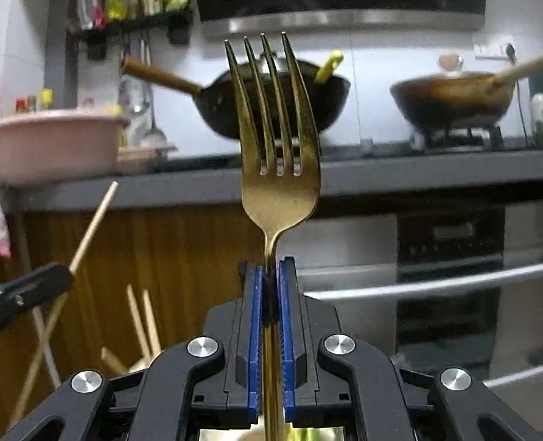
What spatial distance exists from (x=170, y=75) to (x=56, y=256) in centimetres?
39.5

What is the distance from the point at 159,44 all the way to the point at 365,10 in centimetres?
65.5

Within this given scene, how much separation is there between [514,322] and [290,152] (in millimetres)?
627

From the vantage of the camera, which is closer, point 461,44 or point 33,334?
point 33,334

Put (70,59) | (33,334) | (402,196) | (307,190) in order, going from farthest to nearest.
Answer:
(70,59) > (33,334) > (402,196) > (307,190)

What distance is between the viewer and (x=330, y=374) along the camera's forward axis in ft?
0.25

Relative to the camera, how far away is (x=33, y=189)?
0.57 meters

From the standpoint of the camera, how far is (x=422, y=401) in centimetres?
7.0

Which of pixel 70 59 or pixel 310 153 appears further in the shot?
pixel 70 59

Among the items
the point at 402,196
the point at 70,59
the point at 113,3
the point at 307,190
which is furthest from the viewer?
the point at 70,59

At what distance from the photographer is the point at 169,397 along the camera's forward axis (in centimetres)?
6.5

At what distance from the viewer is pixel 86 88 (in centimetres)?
111.8

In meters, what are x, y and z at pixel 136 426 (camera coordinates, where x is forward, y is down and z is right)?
(0.057, 0.038, -0.024)

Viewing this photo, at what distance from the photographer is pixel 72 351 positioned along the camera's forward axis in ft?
2.12

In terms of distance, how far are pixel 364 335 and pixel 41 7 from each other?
53.70 inches

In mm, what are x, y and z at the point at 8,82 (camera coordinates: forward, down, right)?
(863, -389, -792)

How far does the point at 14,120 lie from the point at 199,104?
383 mm

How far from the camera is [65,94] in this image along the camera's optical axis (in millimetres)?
1055

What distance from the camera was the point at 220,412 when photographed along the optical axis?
68mm

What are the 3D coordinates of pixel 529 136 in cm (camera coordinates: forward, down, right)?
(91.6, -23.1, 78.0)

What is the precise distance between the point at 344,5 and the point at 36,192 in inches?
36.66

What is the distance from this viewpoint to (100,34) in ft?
3.28

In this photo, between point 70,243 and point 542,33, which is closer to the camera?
point 70,243
